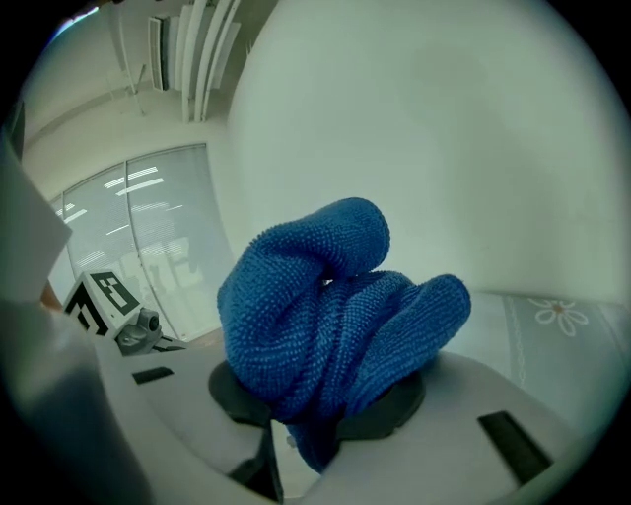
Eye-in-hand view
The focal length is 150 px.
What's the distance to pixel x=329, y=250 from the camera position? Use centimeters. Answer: 5.7
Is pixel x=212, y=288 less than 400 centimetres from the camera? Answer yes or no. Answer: yes
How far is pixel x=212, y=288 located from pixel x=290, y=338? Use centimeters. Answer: 193.7
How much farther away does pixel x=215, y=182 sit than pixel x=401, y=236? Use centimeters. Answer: 107.6
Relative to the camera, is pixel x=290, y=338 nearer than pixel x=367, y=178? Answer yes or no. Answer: yes
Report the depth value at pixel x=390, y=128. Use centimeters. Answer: 32.4
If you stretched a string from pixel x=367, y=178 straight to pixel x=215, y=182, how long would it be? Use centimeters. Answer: 180.4
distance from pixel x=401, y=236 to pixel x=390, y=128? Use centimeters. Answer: 31.2
